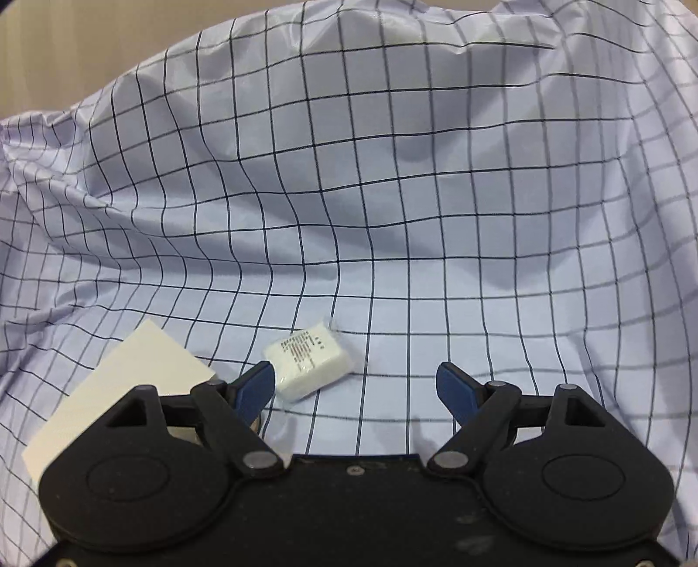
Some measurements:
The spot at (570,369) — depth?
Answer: Approx. 23.1 cm.
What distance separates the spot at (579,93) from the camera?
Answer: Approx. 18.5 cm.
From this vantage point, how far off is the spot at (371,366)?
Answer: Approx. 25.7 cm.
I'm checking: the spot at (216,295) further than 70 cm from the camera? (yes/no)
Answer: No.
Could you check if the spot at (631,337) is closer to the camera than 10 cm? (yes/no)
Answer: No.
